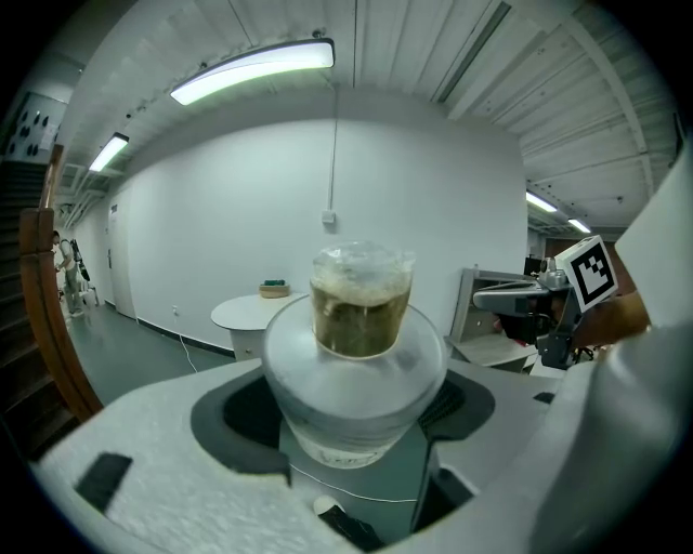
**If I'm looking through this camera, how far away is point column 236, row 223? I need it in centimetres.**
About 117 cm from the camera.

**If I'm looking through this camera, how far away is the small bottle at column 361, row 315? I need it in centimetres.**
About 7 cm from the camera.

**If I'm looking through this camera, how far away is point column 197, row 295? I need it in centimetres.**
About 127 cm from the camera.

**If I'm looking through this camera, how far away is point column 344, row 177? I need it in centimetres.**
About 111 cm from the camera.

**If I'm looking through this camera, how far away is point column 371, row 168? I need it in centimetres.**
About 110 cm from the camera.

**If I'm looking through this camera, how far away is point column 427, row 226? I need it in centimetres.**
About 116 cm from the camera.

